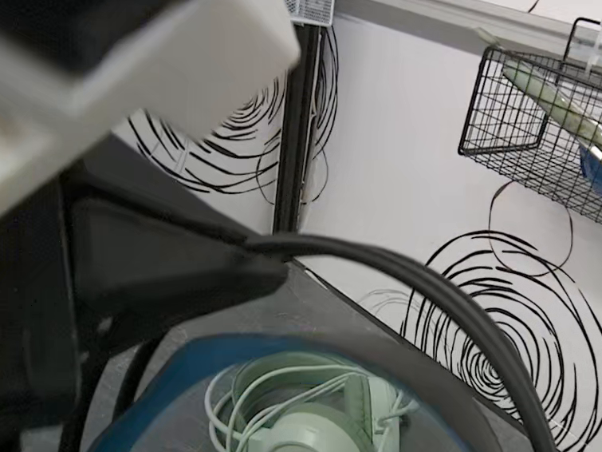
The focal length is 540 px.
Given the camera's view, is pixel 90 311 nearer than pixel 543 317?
Yes

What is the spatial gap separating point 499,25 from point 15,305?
0.575 metres

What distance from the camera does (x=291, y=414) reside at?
0.467 meters

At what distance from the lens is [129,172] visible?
16.7 cm

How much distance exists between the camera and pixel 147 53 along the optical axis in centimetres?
8.5

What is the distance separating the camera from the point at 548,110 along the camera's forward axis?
0.391m

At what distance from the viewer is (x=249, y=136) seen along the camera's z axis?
878 millimetres

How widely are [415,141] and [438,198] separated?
0.276 ft

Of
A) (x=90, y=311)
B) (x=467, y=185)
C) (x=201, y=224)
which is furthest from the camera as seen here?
(x=467, y=185)

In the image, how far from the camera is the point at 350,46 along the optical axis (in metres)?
0.831

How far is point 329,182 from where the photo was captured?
2.971ft

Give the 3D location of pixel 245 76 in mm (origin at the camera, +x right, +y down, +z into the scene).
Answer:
(-8, -22, 93)

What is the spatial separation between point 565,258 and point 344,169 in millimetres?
392

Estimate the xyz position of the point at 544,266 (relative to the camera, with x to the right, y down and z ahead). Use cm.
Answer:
(30.0, 4.6, 61.2)

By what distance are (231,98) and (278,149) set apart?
2.704 feet

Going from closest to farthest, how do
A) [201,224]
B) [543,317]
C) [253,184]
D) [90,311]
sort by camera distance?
[90,311], [201,224], [543,317], [253,184]

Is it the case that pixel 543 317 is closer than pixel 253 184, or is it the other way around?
pixel 543 317

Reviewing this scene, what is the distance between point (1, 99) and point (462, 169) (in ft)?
2.169

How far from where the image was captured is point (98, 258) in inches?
5.89

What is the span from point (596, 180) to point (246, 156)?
56.3 cm

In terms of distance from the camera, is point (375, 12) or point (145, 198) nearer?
point (145, 198)

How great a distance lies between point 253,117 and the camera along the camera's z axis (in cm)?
86.8

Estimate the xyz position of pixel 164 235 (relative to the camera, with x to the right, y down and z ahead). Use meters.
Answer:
(-0.037, 0.003, 0.167)
